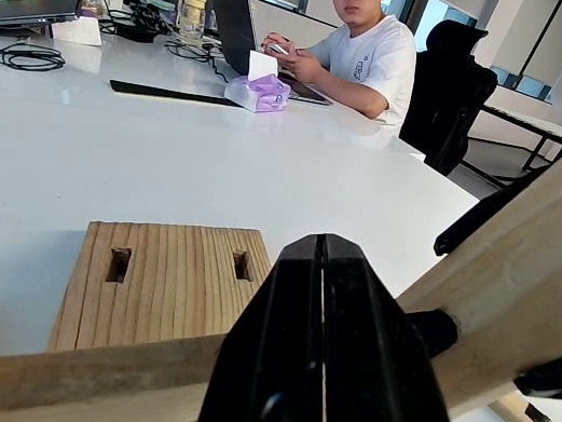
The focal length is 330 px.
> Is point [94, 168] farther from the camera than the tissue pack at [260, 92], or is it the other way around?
The tissue pack at [260, 92] is farther.
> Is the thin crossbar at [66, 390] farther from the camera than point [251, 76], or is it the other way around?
Point [251, 76] is farther.
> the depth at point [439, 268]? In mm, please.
That's 101 mm.
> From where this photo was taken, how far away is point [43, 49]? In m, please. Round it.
Close to 0.68 m.
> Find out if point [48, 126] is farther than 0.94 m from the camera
no
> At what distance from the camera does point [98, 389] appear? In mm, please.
The depth is 92 mm.
